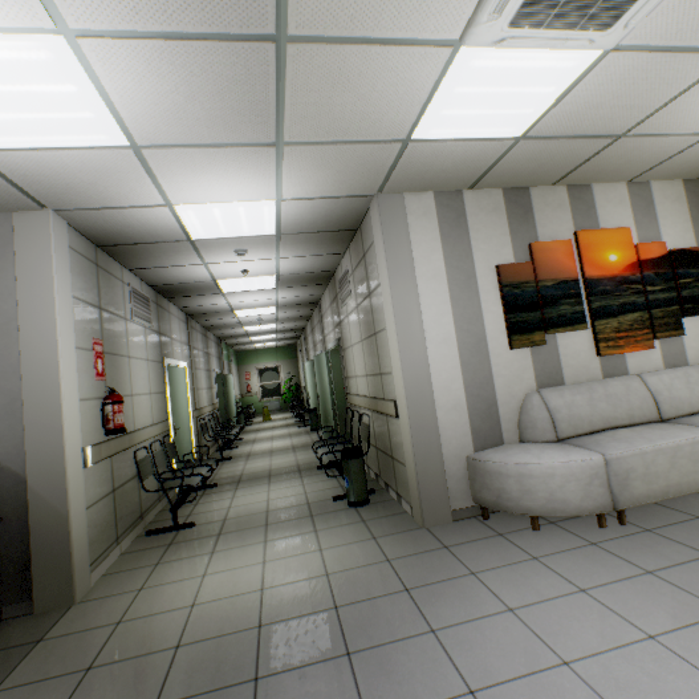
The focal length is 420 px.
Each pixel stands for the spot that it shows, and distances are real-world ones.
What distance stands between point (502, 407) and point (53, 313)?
4225 millimetres

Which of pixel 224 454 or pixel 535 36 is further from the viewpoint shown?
pixel 224 454

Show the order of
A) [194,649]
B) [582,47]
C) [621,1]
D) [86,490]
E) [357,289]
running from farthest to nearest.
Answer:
[357,289], [86,490], [194,649], [582,47], [621,1]

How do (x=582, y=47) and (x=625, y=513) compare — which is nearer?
(x=582, y=47)

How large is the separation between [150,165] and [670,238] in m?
5.53

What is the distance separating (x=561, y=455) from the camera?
358 centimetres

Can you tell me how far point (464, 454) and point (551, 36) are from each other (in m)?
3.40

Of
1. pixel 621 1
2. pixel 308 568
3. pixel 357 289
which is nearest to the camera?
pixel 621 1

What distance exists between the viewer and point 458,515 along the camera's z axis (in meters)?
4.14

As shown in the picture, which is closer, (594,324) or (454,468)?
(454,468)

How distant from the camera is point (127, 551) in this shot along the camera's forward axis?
4620 millimetres

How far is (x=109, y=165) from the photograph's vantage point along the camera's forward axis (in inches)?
123

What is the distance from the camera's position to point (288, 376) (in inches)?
836

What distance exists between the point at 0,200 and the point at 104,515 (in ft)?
9.77

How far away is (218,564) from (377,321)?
2.88m

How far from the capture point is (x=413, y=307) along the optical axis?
4.21m

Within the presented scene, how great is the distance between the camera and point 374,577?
327 cm

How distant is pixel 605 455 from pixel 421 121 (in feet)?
10.0

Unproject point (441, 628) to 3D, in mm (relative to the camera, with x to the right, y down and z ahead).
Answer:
(538, 1616, 2554)

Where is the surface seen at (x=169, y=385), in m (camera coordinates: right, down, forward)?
(-3.04, 0.59, 7.29)

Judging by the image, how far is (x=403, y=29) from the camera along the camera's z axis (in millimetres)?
2154

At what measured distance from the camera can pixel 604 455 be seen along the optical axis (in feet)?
11.6

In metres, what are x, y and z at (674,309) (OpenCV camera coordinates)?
(3.67, -0.46, 4.69)
